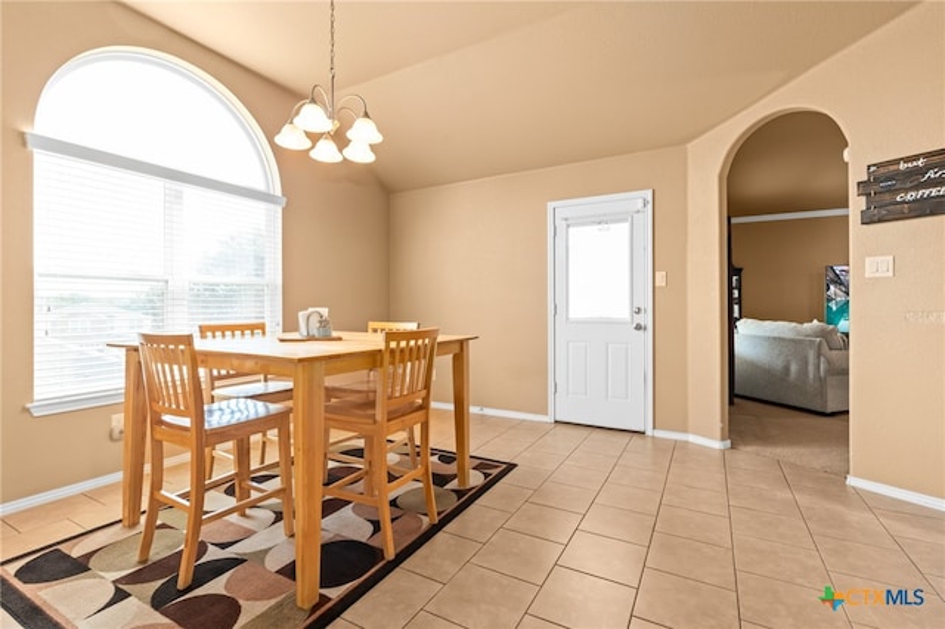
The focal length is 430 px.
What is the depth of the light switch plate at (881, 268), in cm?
253.6
